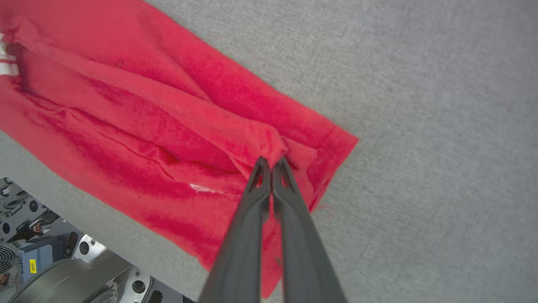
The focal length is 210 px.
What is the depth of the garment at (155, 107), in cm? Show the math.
Actual size ≈ 15.1 cm
Edges: (98, 197), (199, 39)
Apparent size = sqrt((199 - 98)^2 + (197 - 39)^2) = 188 px
Distance from the camera = focal length * actual size / apparent size = 210 * 15.1 / 188 = 16.9 cm
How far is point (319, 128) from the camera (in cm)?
14.6
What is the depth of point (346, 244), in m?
0.151
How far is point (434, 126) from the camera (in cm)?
14.2
